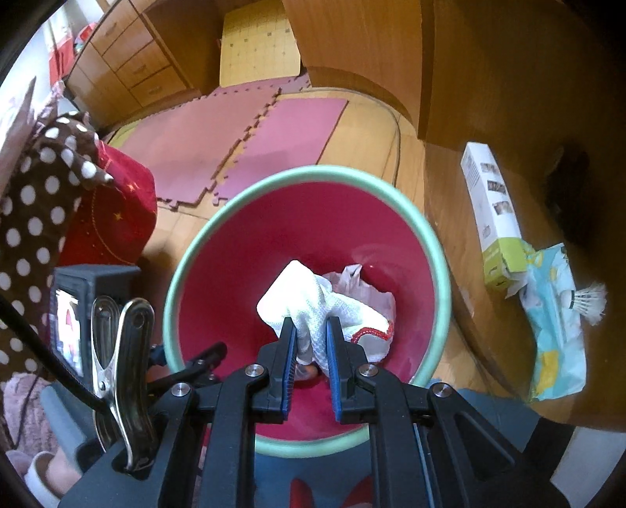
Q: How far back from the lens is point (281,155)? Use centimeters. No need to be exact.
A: Around 58 cm
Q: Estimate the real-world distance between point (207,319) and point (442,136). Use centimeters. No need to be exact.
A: Around 45 cm
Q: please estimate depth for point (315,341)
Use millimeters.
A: Around 119 mm
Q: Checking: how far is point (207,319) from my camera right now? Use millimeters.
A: Around 245 mm
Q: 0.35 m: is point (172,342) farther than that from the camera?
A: No
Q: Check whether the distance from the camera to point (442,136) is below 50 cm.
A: Yes
